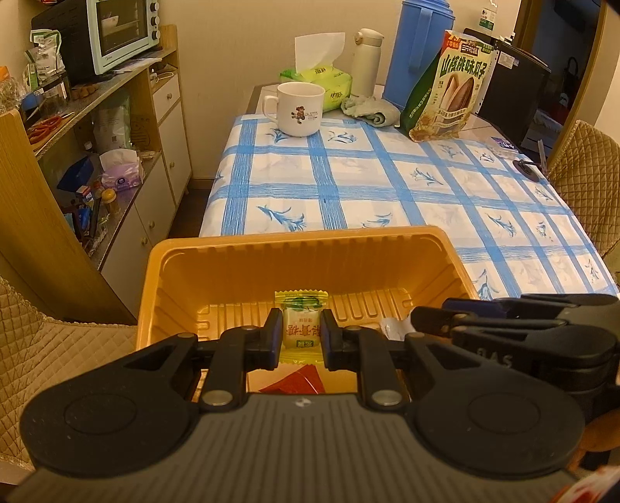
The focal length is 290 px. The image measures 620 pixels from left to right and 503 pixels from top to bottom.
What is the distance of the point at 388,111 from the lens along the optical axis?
1.763 feet

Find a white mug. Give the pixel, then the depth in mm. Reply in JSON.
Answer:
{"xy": [298, 108], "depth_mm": 443}

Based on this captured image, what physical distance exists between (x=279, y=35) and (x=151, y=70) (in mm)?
523

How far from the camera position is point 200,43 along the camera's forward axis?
94.0 cm

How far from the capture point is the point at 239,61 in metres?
1.023

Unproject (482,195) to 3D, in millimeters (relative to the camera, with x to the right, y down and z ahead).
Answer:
(320, -88, 440)

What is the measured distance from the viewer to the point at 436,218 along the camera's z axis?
0.383 m

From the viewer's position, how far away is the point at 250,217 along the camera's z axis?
35.0 cm

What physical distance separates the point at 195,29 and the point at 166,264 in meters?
1.168

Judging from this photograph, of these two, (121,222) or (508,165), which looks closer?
(508,165)

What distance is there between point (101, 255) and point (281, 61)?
39.11 inches

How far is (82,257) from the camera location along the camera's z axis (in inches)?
21.55

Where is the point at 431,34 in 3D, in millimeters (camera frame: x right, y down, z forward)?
(266, -435, 434)

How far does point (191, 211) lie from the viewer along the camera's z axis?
133.5cm

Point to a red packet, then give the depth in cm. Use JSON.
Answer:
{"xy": [298, 382], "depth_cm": 20.3}

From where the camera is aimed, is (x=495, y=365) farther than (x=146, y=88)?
No

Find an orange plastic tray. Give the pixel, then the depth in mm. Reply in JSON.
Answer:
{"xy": [248, 247], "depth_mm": 236}

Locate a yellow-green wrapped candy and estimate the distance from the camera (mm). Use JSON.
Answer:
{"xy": [301, 321], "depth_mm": 143}

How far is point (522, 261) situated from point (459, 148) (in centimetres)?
32.1

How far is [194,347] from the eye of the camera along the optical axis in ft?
0.284

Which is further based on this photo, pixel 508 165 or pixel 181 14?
pixel 181 14
